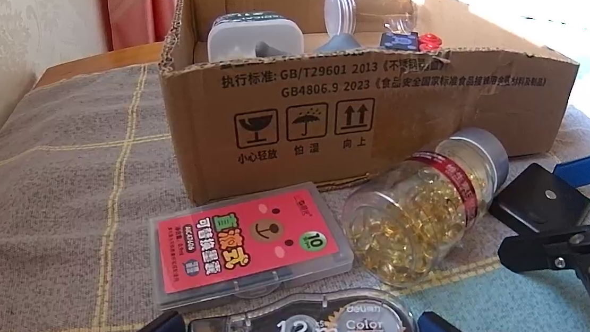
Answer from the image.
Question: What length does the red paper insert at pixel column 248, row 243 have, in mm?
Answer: 78 millimeters

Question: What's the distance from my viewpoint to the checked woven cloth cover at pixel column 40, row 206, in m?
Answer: 0.198 meters

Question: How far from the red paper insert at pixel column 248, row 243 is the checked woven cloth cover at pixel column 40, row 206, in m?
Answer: 0.135 meters

